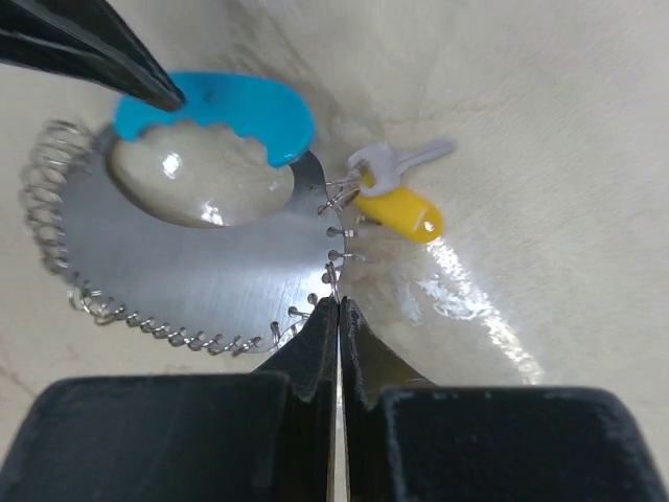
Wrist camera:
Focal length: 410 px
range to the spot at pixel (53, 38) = 12 centimetres.
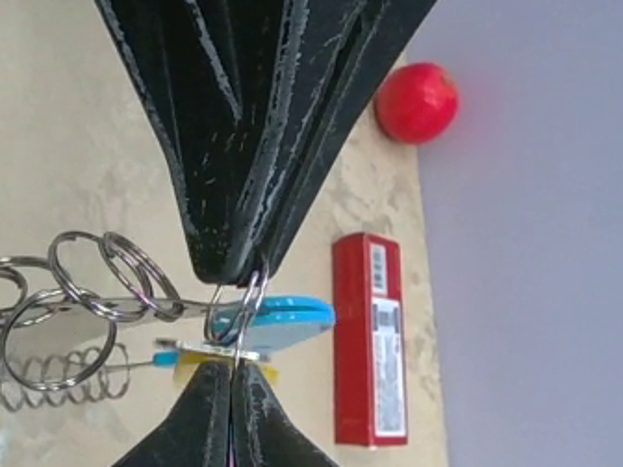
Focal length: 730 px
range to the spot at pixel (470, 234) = 75 centimetres.
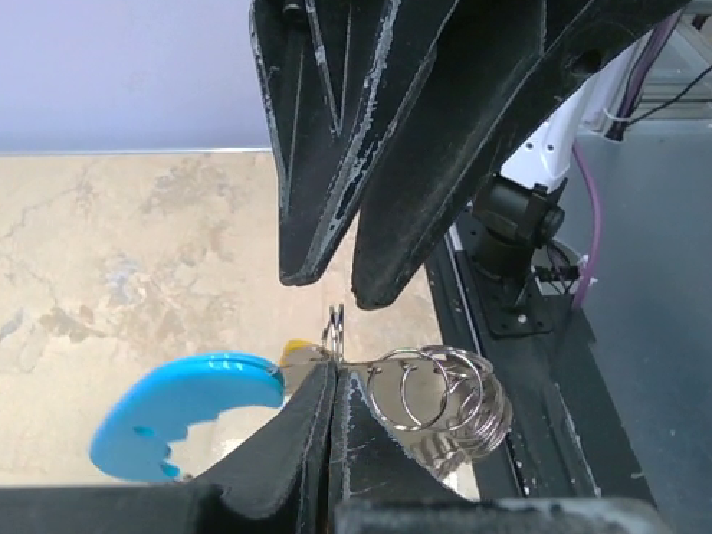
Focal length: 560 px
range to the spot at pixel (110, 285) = 61 centimetres.
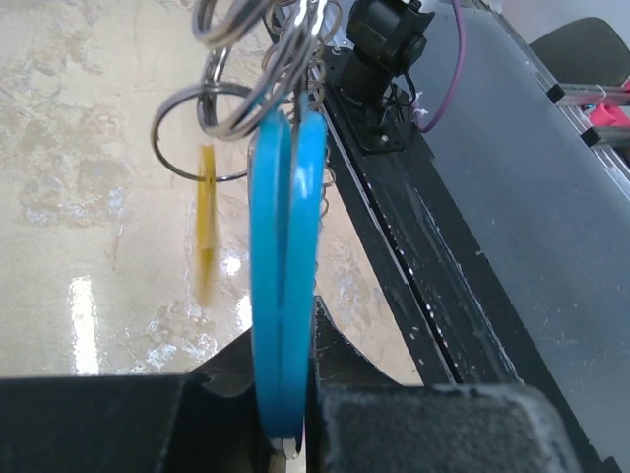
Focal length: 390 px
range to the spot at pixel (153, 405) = 3 centimetres.
